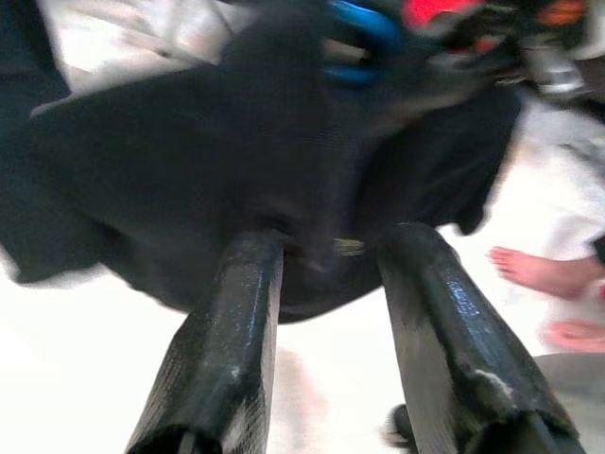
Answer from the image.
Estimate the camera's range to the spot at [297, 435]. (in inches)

I'd say 29.1 in.

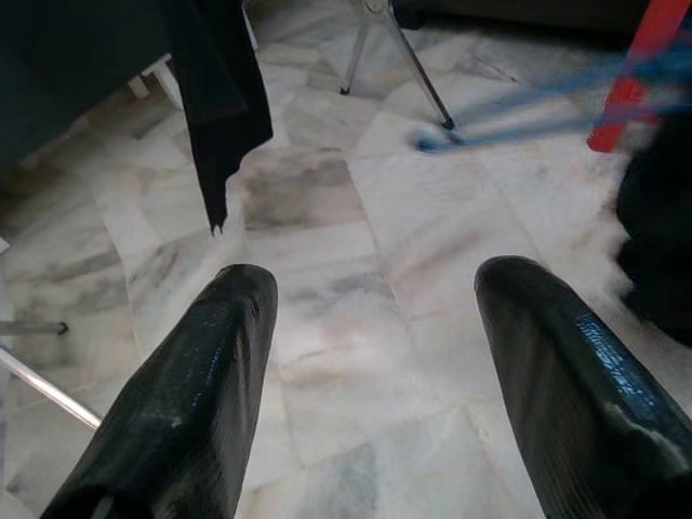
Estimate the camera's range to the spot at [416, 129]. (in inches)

I'd say 46.6 in.

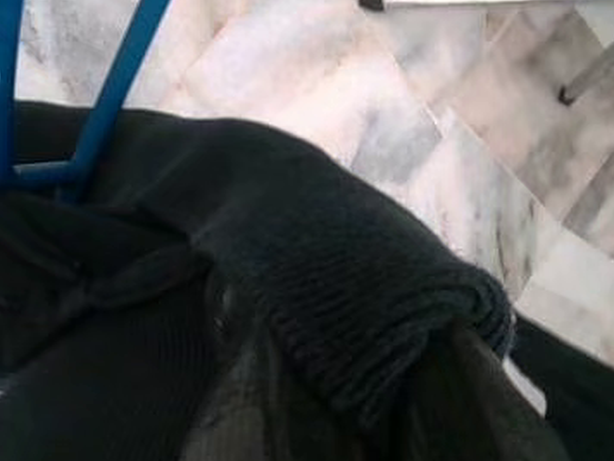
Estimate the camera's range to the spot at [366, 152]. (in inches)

I'd say 39.0 in.

